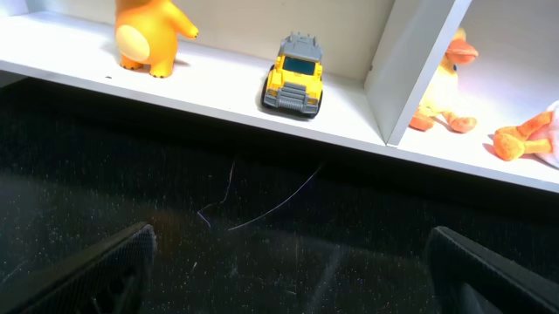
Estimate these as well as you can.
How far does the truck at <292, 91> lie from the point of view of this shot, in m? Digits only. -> 0.269
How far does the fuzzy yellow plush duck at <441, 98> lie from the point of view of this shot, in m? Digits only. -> 0.336
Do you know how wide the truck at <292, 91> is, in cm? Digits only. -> 5.1
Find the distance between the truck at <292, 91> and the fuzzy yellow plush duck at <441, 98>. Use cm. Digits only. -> 19.5
